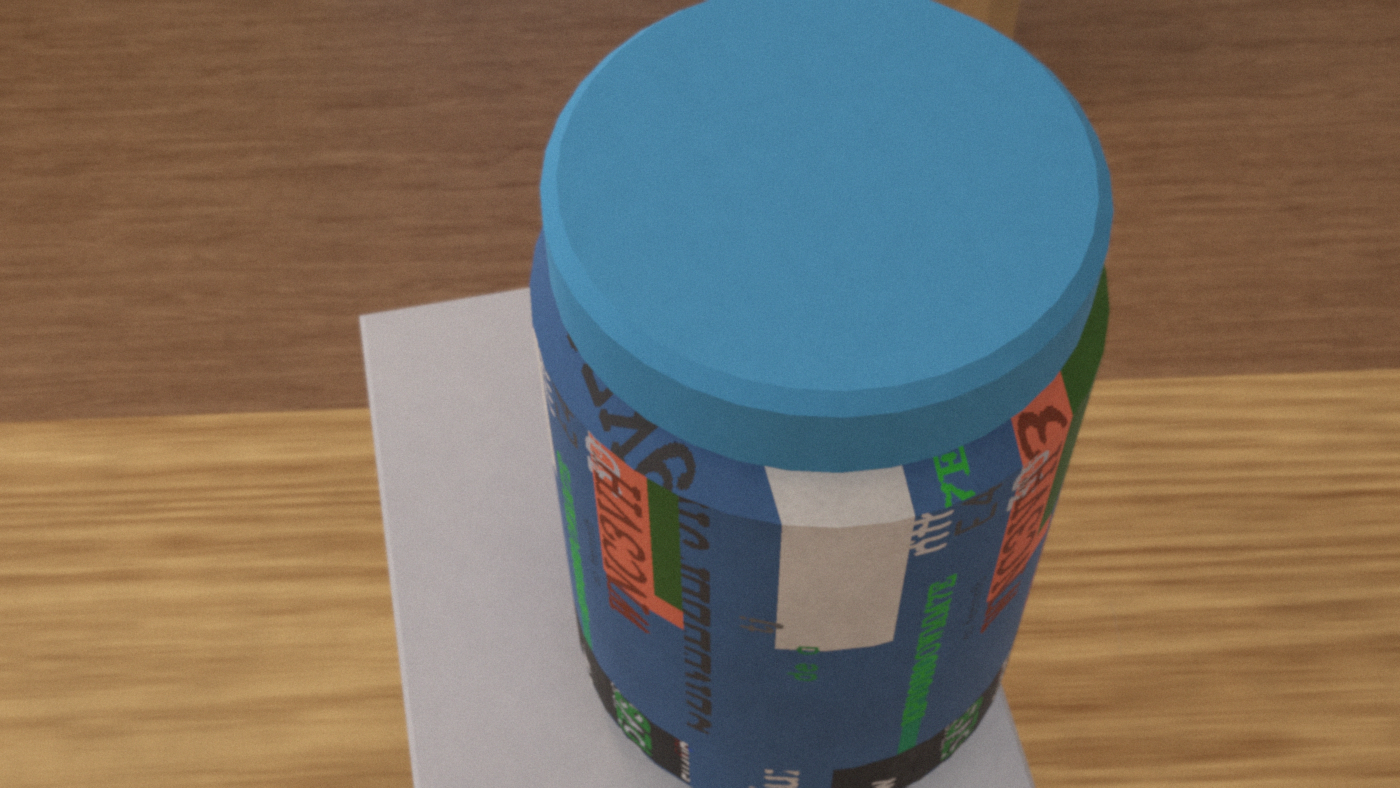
**Question:** What is the depth value of the surface at column 46, row 3, in millimeters? Digits only.
**Answer:** 1856

**Question:** Calculate the distance from the jar near column 813, row 376 to the surface at column 942, row 401. [millimeters] Digits only.
**Answer:** 14

**Question:** The jar near column 813, row 376 and the surface at column 487, row 584: which one is nearer to the camera?
**Answer:** jar near column 813, row 376

**Question:** how far away is the surface at column 1045, row 513 from the camera in this shot
[millimeters] Digits only.
**Answer:** 224

**Question:** Please tell me the depth of the surface at column 1059, row 372 as seen from the camera. [millimeters] Digits only.
**Answer:** 203

**Question:** Depth to the surface at column 942, row 401, please. [millimeters] Digits only.
**Answer:** 183

**Question:** Hey, which is nearer the camera, the surface at column 939, row 768 or the surface at column 378, row 4?
**Answer:** surface at column 939, row 768

**Question:** What is the true 3D distance from the surface at column 487, row 584 to the surface at column 1059, row 372, in millimeters? Digits only.
**Answer:** 127

